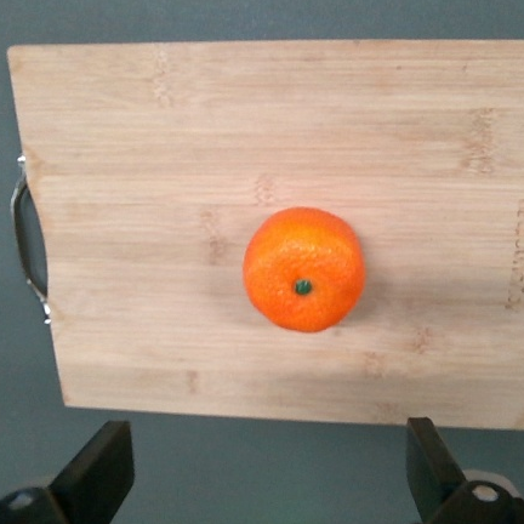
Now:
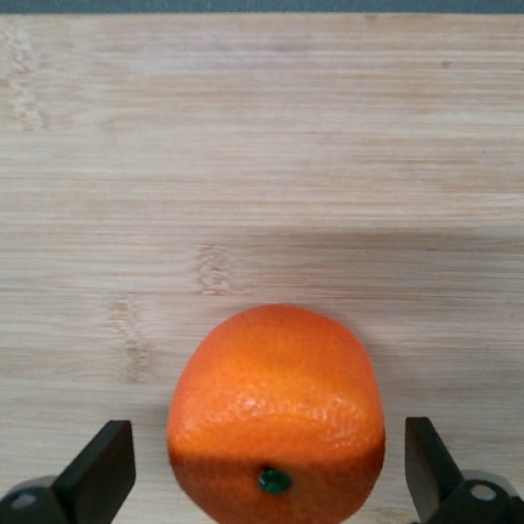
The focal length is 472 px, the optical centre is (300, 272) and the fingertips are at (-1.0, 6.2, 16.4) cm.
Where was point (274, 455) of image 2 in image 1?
[303, 271]
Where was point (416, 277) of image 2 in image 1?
[386, 193]
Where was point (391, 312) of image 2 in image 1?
[371, 216]
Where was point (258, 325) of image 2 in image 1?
[292, 212]
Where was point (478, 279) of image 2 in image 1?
[423, 194]
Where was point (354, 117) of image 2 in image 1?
[348, 97]
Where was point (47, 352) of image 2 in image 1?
[161, 245]
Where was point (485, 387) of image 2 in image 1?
[431, 265]
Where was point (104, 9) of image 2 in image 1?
[206, 38]
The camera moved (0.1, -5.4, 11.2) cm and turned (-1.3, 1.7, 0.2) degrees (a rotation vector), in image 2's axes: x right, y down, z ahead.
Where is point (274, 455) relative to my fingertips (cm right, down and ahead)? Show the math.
Same point in image 1: (303, 271)
Lens distortion: small
Without the rotation = (303, 271) rotated by (1.3, -1.7, -0.2) degrees = (289, 260)
Parallax in y = 260 - 455 = -195 px
Pixels from centre = 260 - 272 = -12 px
Depth = (focal length * move down - pixels from centre * move ahead) / parallax = (472 * (-5.4) - (-12) * 11.2) / (-195) = (-2548.8 - (-134.4)) / (-195) = -2414.4 / (-195) = 12.4 cm
Right of the camera = (x - centre x) * depth / focal length = (274 - 300) * 12.4 / 472 = -0.7 cm
Down from the camera = (y - centre y) * depth / focal length = (455 - 272) * 12.4 / 472 = 4.8 cm
Offset = (right, down, depth) - fingertips = (-0.7, 4.8, 12.4) - (-1.0, 6.2, 16.4) = (0.3, -1.4, -4.0) cm
Between the fingers? maybe
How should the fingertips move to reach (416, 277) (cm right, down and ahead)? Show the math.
Same point in image 1: (386, 193)
Lens distortion: small
Without the rotation = (386, 193) rotated by (1.3, -1.7, -0.2) degrees = (372, 182)
Parallax in y = 182 - 277 = -95 px
Pixels from centre = 182 - 272 = -90 px
Depth = (focal length * move down - pixels from centre * move ahead) / parallax = (472 * (-5.4) - (-90) * 11.2) / (-95) = (-2548.8 - (-1008)) / (-95) = -1540.8 / (-95) = 16.2 cm
Right of the camera = (x - centre x) * depth / focal length = (416 - 300) * 16.2 / 472 = 4.0 cm
Down from the camera = (y - centre y) * depth / focal length = (277 - 272) * 16.2 / 472 = 0.2 cm
Offset = (right, down, depth) - fingertips = (4.0, 0.2, 16.2) - (-1.0, 6.2, 16.4) = (5.0, -6.0, -0.2) cm
Between the fingers? no
